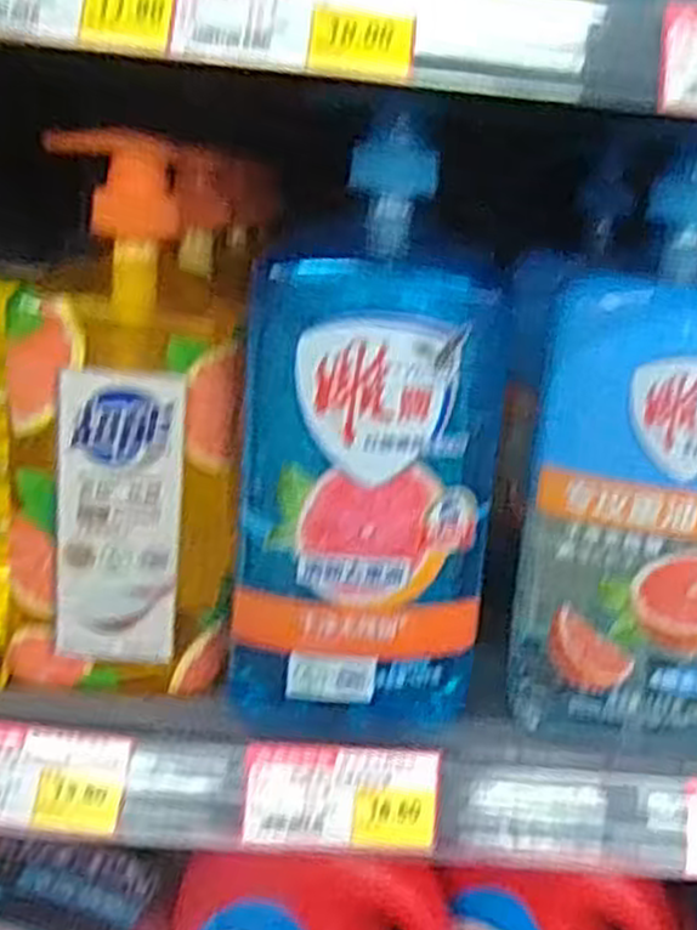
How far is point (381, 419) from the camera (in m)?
0.36
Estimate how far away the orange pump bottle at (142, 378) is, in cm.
40.1
